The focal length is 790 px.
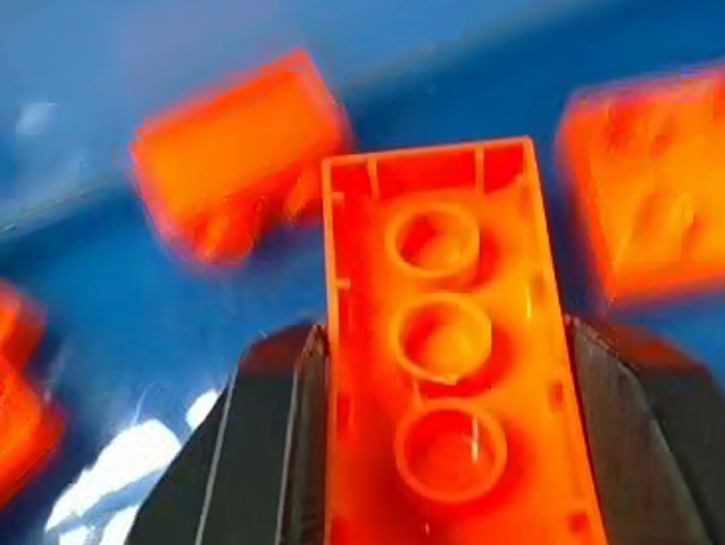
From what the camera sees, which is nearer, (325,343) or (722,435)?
(722,435)

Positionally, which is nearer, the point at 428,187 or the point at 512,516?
the point at 512,516

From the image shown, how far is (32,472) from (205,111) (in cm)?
6.7

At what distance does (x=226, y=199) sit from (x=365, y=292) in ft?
0.10

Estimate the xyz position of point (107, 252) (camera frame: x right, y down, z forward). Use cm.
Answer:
(-4.7, -0.4, 14.1)

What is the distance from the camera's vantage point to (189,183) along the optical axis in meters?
0.13

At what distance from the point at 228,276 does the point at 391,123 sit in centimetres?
4.0

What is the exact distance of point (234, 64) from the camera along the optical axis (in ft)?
0.43

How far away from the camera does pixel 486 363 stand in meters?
0.10

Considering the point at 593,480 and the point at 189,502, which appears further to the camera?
the point at 593,480

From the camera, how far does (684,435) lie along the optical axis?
0.232 feet

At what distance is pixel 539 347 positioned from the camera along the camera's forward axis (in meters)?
0.10

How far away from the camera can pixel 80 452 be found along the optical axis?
129mm

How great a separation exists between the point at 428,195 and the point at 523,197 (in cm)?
1.4

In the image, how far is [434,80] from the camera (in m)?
0.14

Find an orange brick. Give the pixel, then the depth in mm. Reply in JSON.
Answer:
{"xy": [452, 393], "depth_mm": 100}

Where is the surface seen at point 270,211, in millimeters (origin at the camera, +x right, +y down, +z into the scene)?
(-16, -10, 133)

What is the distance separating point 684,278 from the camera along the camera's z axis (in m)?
0.12
